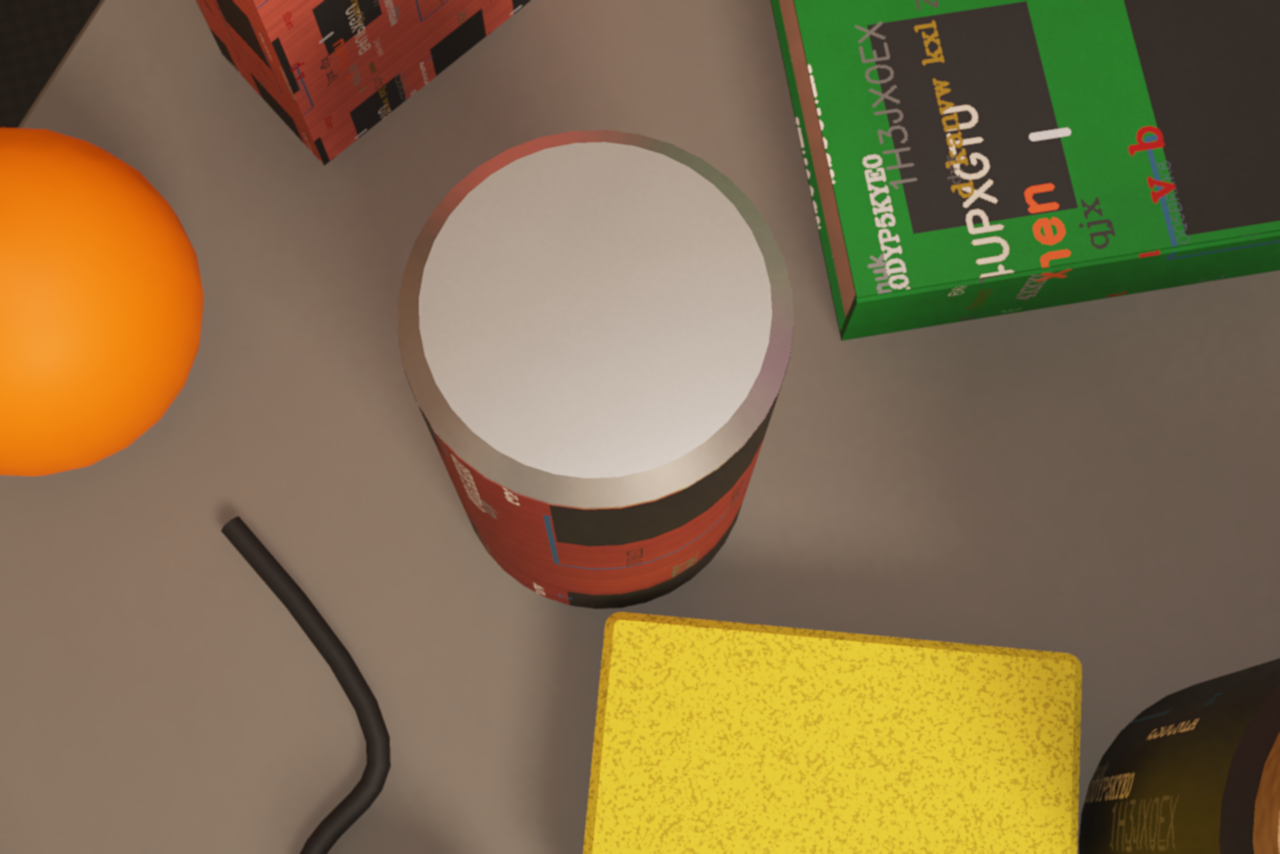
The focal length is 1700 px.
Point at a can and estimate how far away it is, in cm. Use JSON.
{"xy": [597, 359], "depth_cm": 27.7}
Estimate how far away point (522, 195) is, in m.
0.28
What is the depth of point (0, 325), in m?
0.34
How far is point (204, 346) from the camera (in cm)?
40.4
